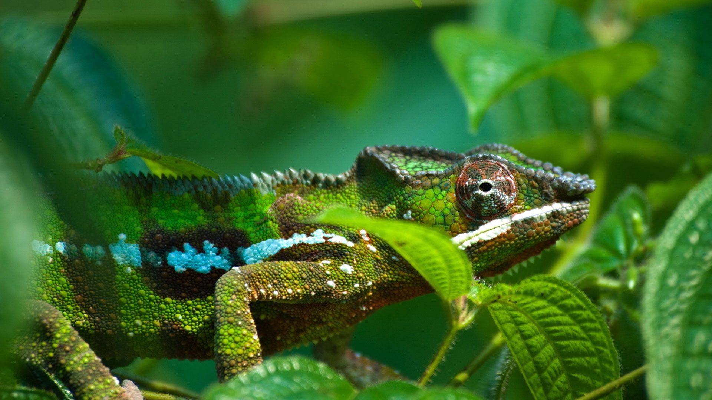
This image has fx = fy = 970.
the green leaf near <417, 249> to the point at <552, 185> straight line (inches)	3
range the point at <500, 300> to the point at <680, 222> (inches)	2
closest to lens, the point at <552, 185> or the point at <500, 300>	point at <500, 300>
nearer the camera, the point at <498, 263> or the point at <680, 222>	point at <680, 222>
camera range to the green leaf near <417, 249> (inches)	9
